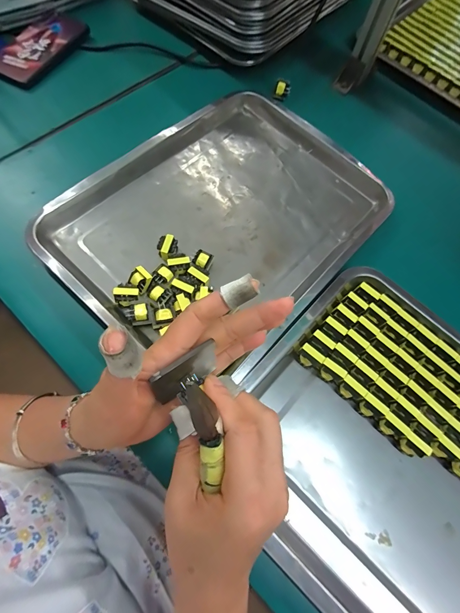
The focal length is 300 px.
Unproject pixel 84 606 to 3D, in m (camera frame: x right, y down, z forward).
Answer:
(-0.101, 0.209, 0.207)

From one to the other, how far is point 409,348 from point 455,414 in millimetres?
74

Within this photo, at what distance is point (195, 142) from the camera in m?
0.414

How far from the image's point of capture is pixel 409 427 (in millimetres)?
279

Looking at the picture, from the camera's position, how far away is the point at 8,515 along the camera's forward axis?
0.702 ft

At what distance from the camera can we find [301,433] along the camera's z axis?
288mm

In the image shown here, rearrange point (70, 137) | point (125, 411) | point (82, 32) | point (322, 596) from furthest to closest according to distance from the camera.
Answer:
point (82, 32) → point (70, 137) → point (322, 596) → point (125, 411)

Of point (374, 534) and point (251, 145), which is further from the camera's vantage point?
point (251, 145)

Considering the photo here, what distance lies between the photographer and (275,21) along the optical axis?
0.415 metres

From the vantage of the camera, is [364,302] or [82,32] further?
[82,32]

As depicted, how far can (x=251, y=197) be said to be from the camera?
1.300ft

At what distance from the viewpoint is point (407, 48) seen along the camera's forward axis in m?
0.507

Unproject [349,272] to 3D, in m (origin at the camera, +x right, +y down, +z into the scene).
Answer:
(0.138, -0.039, 0.342)

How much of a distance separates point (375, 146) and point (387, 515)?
0.533 m

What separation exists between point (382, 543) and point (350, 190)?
40.1 centimetres

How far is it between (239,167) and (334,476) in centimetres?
38.5

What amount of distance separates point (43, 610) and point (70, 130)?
1.657 ft

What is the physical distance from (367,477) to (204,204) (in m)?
0.350

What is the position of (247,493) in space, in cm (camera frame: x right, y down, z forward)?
(0.9, 9.7, 15.4)

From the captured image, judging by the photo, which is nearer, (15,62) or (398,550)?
(398,550)

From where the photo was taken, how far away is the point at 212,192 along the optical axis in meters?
0.390

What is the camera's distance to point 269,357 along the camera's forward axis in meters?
0.296

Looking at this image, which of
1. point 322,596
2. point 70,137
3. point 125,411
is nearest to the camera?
point 125,411
